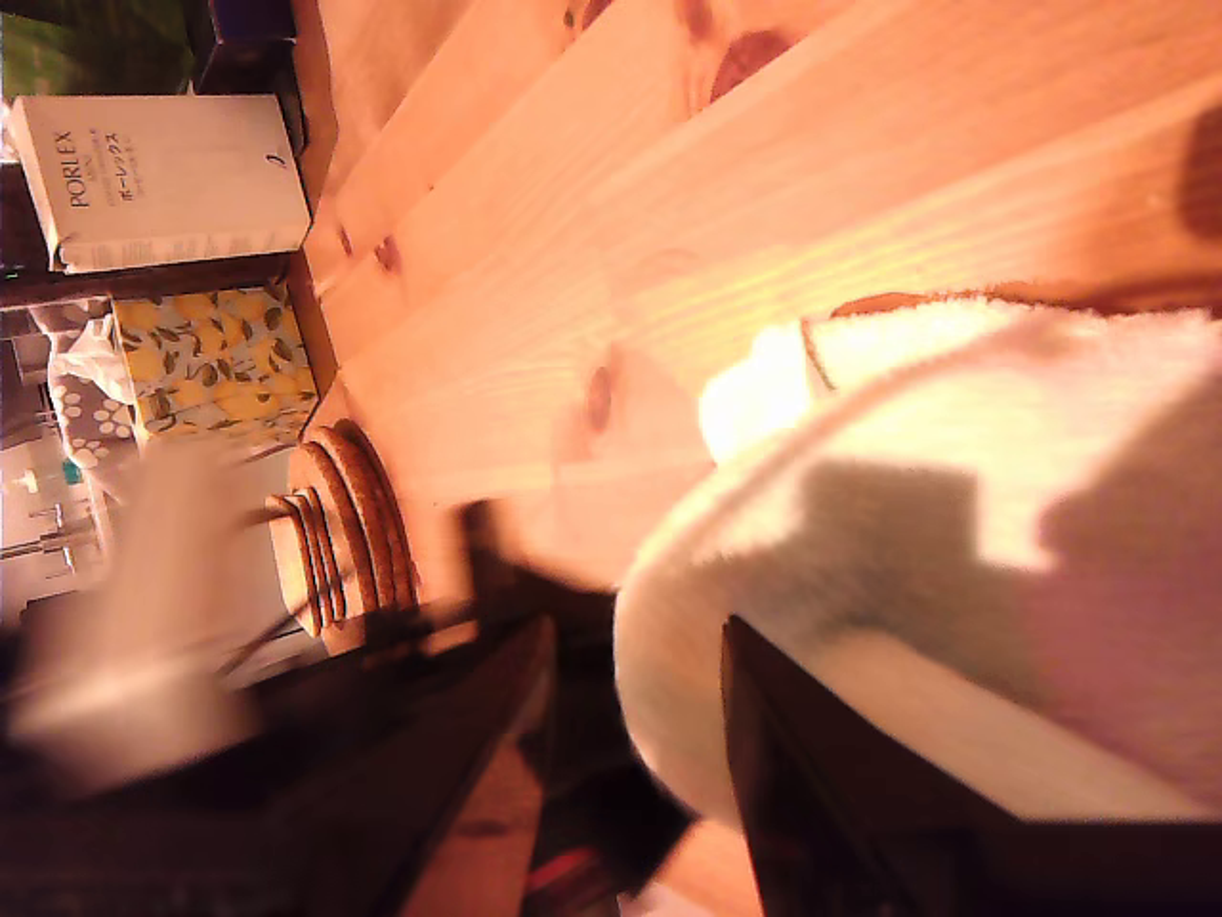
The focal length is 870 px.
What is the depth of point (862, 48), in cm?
20.0
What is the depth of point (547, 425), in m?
0.375
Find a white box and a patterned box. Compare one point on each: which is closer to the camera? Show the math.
White box: at (163, 176), depth ~ 56.7 cm
Patterned box: at (201, 365), depth ~ 65.7 cm
Comparison: 56.7 < 65.7
Closer to the camera: white box
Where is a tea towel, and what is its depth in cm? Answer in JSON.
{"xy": [955, 518], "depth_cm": 19.6}
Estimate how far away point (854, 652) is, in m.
0.207
